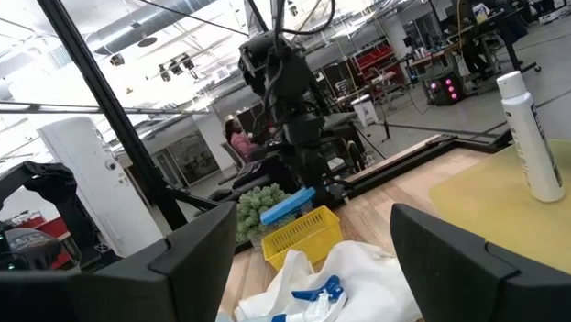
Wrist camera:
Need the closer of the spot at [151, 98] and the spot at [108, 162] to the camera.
spot at [108, 162]
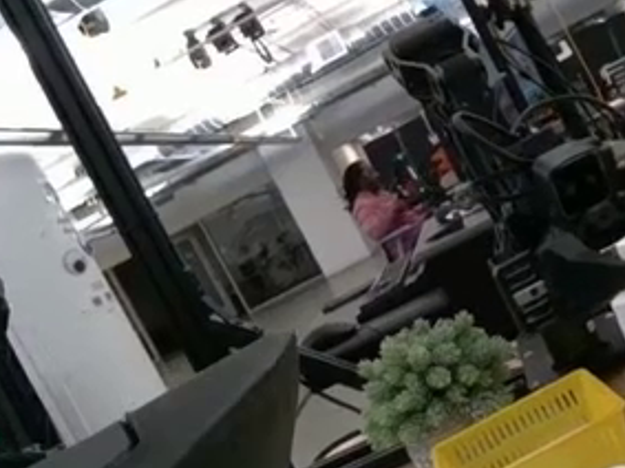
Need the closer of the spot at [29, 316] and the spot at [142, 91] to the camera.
spot at [29, 316]
